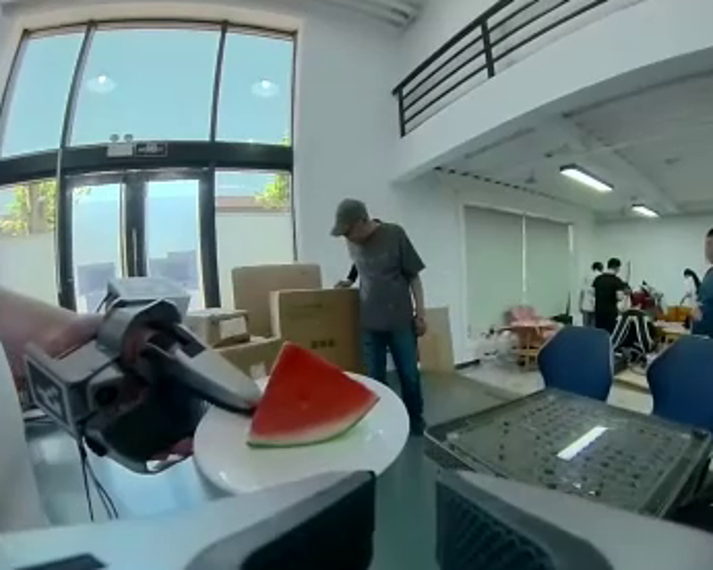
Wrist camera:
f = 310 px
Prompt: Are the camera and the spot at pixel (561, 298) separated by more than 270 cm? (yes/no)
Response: Yes.

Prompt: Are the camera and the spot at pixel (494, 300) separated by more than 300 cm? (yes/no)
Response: Yes.

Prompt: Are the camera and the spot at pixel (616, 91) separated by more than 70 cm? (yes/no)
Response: Yes.

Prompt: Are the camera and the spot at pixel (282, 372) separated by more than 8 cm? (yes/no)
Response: Yes.

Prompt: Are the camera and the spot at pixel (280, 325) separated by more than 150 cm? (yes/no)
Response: Yes.

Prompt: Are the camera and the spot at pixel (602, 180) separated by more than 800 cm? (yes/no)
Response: No.

